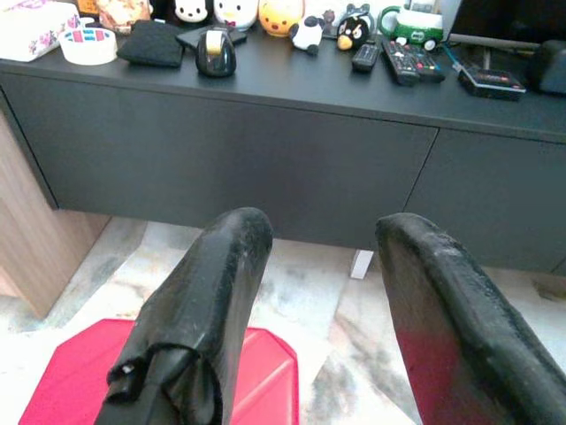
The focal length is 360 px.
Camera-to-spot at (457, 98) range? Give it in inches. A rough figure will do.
about 26in
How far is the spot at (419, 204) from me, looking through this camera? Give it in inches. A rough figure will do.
about 28in
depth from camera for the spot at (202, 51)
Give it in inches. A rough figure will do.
about 24in
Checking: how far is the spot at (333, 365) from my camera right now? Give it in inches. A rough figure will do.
about 33in
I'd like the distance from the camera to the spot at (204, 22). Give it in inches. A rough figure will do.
about 32in
